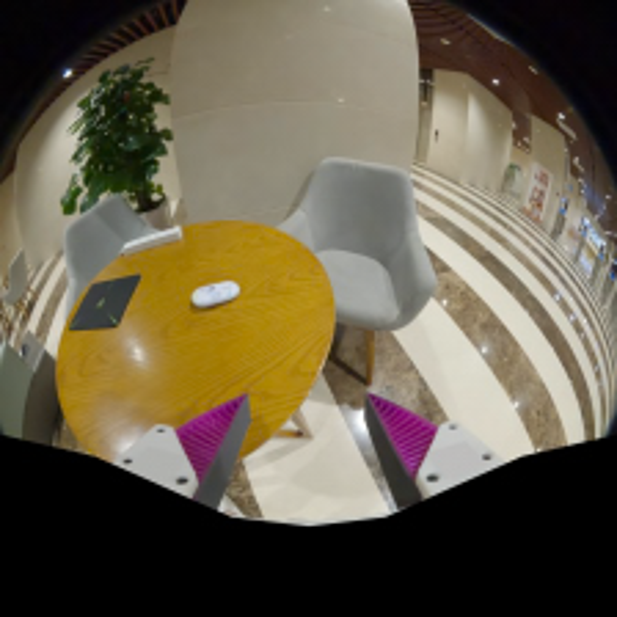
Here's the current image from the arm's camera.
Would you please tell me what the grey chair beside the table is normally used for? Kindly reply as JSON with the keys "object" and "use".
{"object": "grey chair", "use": "sitting on"}
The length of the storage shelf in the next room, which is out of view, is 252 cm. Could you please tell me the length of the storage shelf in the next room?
It is 252 cm.
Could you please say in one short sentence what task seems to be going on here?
The open gripper seems to be approaching the table, perhaps to pick up or move something on it, though the exact task isn't clear.
Is the distance from the camera to the spot at pixel (x=174, y=348) smaller than the distance from the camera to the spot at pixel (x=196, y=466)?
no
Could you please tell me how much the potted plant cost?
I'm sorry, but the photo can't show what the plant cost.
camera to the round wooden table at (x=180, y=359) distance pls
398 mm
Quick one: the white mouse at (x=216, y=290) or the spot at pixel (x=461, y=166), which is farther out from the camera?
the spot at pixel (x=461, y=166)
